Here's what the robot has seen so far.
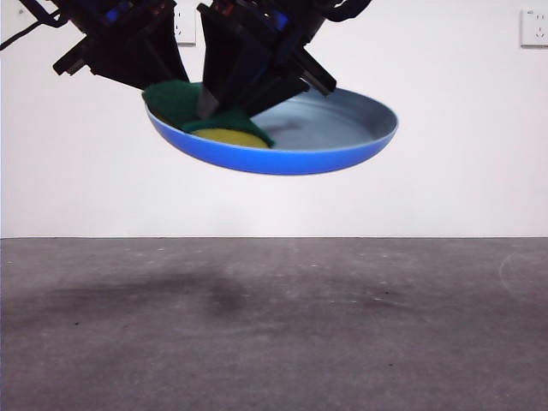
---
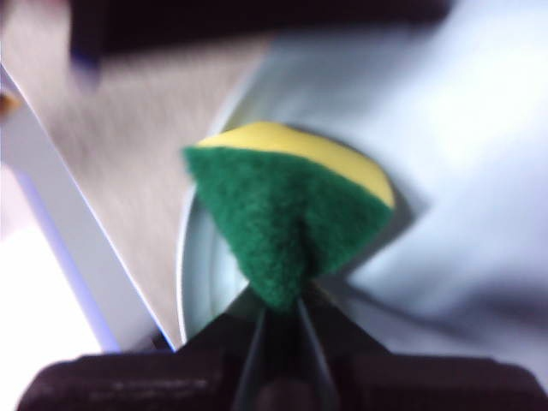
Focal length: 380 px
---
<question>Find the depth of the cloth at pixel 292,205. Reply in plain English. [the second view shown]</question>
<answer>The distance from the camera to the cloth at pixel 292,205 is 12.1 centimetres.</answer>
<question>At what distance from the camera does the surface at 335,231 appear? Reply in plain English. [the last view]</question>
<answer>The surface at 335,231 appears at a camera distance of 12.9 centimetres.</answer>
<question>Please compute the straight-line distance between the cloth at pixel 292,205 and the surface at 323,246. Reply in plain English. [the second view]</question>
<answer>The cloth at pixel 292,205 and the surface at 323,246 are 1.8 centimetres apart.</answer>
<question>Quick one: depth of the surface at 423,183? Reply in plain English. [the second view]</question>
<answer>The estimated depth of the surface at 423,183 from the camera is 14.6 centimetres.</answer>
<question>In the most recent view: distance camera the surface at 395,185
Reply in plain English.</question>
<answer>The depth of the surface at 395,185 is 15.0 centimetres.</answer>
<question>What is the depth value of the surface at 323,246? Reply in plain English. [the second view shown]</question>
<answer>The distance from the camera to the surface at 323,246 is 12.7 centimetres.</answer>
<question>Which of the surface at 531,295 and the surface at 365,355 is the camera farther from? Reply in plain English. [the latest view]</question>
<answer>As for the surface at 531,295 and the surface at 365,355, the farther away is the surface at 531,295.</answer>
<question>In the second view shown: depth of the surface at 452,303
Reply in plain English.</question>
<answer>The z-distance from the camera to the surface at 452,303 is 15.4 centimetres.</answer>
